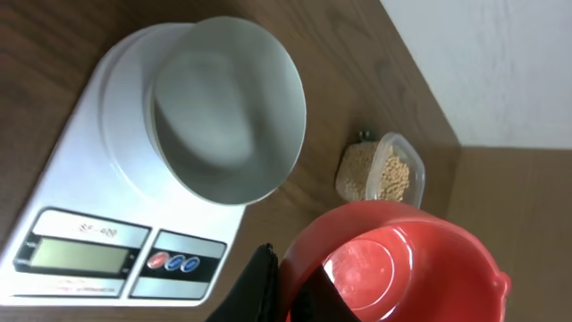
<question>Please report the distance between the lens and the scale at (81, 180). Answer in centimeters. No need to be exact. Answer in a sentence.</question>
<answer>In this image, the depth of the scale at (81, 180) is roughly 18 centimeters.</answer>
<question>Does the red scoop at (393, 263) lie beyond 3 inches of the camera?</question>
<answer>Yes.</answer>
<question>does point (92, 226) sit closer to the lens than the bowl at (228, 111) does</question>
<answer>Yes.</answer>
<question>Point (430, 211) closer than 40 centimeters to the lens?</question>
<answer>No.</answer>
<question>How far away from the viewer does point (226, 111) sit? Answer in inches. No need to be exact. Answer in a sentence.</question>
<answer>Relative to the camera, point (226, 111) sits at a depth of 9 inches.</answer>
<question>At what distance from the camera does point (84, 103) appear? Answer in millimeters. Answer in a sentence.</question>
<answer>The camera is separated from point (84, 103) by 176 millimeters.</answer>
